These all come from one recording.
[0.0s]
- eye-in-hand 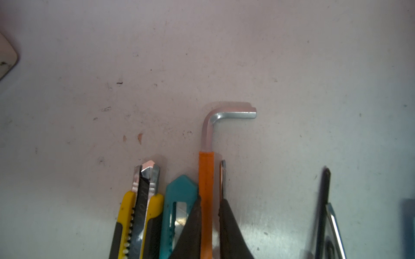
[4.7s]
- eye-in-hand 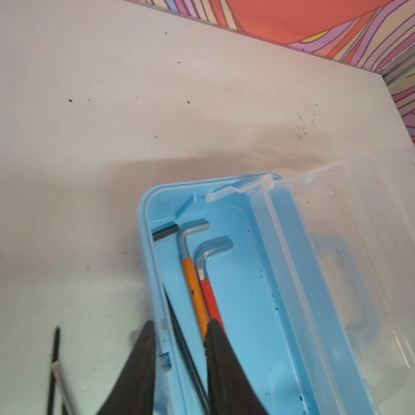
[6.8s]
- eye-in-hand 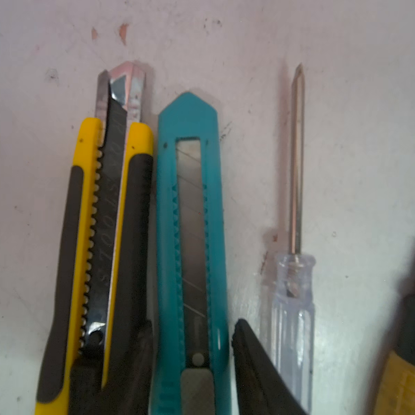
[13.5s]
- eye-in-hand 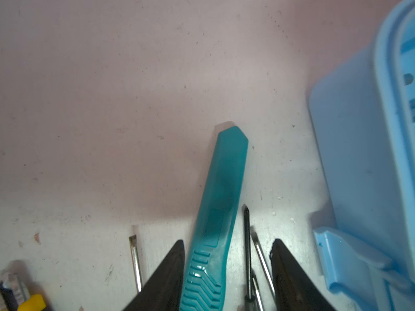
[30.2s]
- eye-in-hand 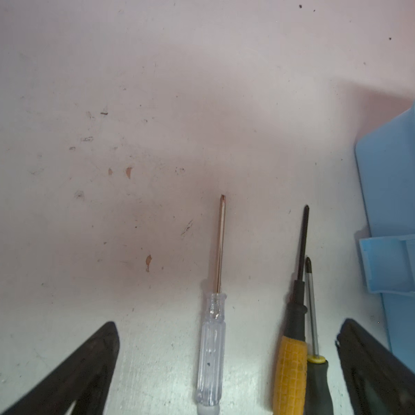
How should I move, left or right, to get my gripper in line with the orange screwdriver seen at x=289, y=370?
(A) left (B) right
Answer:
(B)
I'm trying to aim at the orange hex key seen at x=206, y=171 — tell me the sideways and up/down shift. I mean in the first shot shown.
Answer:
Left by 0.0 in and up by 0.6 in
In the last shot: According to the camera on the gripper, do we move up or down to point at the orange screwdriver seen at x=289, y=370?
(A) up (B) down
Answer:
(B)
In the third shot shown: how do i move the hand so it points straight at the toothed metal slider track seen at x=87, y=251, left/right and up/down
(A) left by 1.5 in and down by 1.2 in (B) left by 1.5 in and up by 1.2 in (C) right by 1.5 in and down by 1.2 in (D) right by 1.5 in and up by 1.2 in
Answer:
(B)
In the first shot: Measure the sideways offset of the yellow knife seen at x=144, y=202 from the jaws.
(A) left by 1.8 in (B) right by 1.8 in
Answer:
(A)
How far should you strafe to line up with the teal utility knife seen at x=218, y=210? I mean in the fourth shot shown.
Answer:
Left by 0.2 in
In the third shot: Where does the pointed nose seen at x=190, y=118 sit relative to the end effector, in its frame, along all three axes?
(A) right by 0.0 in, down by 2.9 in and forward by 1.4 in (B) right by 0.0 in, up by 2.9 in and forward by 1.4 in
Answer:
(B)
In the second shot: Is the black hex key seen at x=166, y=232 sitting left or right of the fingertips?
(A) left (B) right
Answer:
(A)
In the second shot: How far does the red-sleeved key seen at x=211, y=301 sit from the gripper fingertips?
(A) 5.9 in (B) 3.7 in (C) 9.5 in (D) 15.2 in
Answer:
(A)
